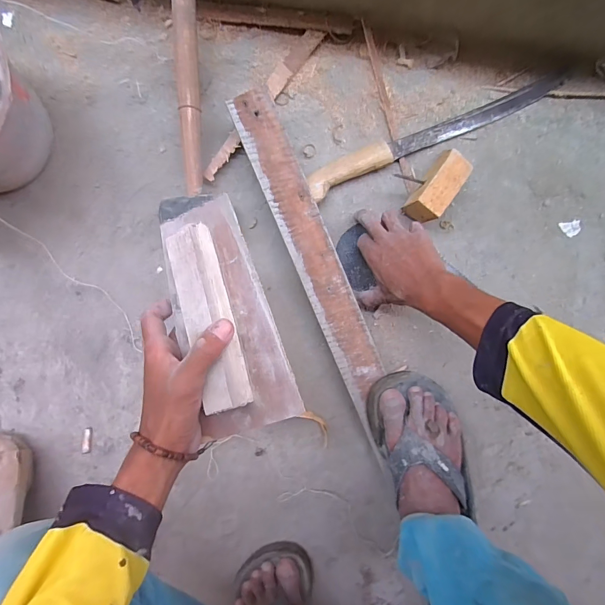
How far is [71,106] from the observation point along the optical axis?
507 mm

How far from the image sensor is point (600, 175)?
0.533 m

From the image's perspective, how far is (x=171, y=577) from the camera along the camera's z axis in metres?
0.554

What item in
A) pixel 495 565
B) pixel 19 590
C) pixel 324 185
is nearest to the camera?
pixel 19 590

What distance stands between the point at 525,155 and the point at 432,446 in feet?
1.424

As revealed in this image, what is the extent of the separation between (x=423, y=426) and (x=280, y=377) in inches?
9.83

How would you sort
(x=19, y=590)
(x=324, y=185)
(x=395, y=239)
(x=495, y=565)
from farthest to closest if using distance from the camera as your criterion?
(x=324, y=185), (x=395, y=239), (x=495, y=565), (x=19, y=590)

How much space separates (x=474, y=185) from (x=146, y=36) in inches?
20.38

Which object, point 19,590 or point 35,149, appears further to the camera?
point 35,149

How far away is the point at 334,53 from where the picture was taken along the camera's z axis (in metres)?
0.522

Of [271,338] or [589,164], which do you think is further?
[589,164]

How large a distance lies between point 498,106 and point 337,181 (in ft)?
0.864

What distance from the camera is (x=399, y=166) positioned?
0.525 m

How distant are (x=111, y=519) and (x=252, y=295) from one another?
19.5 centimetres

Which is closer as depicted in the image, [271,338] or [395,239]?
[271,338]

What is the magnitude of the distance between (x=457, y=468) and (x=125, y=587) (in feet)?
1.269

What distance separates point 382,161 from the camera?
50.6cm

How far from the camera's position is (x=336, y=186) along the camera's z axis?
1.718ft

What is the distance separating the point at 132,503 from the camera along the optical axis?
262 millimetres

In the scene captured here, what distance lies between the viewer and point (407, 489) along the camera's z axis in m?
0.441

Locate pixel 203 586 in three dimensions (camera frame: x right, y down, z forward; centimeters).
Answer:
(-15.3, 44.2, 56.0)

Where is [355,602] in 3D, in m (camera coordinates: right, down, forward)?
(0.085, 0.477, 0.573)

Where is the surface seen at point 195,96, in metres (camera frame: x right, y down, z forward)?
(-0.136, -0.262, 0.458)
